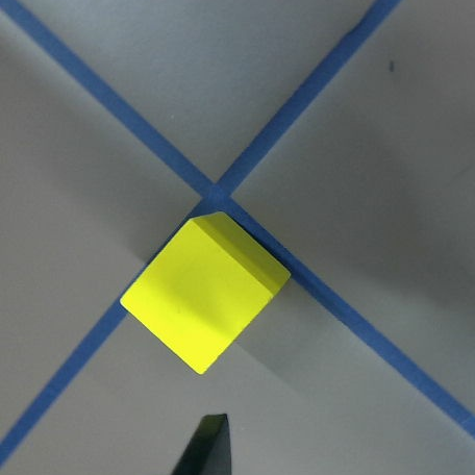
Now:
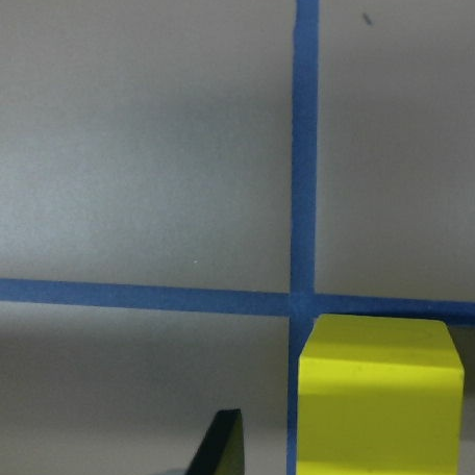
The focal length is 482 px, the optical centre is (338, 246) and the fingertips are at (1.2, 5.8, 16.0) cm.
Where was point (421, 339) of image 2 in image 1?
[267, 268]
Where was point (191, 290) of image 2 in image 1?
[155, 131]
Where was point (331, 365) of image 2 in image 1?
[205, 236]
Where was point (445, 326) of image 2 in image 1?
[289, 275]
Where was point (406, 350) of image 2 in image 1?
[253, 264]
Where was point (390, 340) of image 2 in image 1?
[249, 253]
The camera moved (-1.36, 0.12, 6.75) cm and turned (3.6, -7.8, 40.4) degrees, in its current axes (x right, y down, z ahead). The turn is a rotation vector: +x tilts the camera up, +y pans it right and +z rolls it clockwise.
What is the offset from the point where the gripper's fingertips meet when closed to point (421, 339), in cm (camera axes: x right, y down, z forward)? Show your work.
Match in image 1: (267, 268)
Lens distortion: small
Without the rotation = (267, 268) rotated by (-3.6, 7.8, -40.4) degrees = (369, 314)
Disparity in x = 369 - 421 = -52 px
Pixels from centre = 369 - 338 = 31 px
Depth = (focal length * move right - pixels from centre * move ahead) / disparity = (482 * (-1.36) - 31 * 6.75) / (-52) = (-655.52 - 209.25) / (-52) = -864.77 / (-52) = 16.6 cm
Right of the camera = (x - centre x) * depth / focal length = (421 - 338) * 16.6 / 482 = 2.9 cm
Down from the camera = (y - centre y) * depth / focal length = (339 - 246) * 16.6 / 482 = 3.2 cm
From the fingertips = (right, down, depth) - fingertips = (2.9, 3.2, 16.6) - (1.2, 5.8, 16.0) = (1.7, -2.6, 0.6) cm
Between the fingers? no
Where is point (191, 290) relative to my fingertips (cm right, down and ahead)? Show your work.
Match in image 1: (155, 131)
Lens distortion: small
Without the rotation = (155, 131) rotated by (-3.6, 7.8, -40.4) degrees = (204, 281)
Disparity in x = 204 - 191 = 13 px
Pixels from centre = 204 - 338 = -134 px
Depth = (focal length * move right - pixels from centre * move ahead) / disparity = (482 * (-1.36) - (-134) * 6.75) / 13 = (-655.52 - (-904.5)) / 13 = 248.98 / 13 = 19.2 cm
Right of the camera = (x - centre x) * depth / focal length = (191 - 338) * 19.2 / 482 = -5.9 cm
Down from the camera = (y - centre y) * depth / focal length = (290 - 246) * 19.2 / 482 = 1.8 cm
From the fingertips = (right, down, depth) - fingertips = (-5.9, 1.8, 19.2) - (1.2, 5.8, 16.0) = (-7.1, -4.0, 3.2) cm
Between the fingers? no
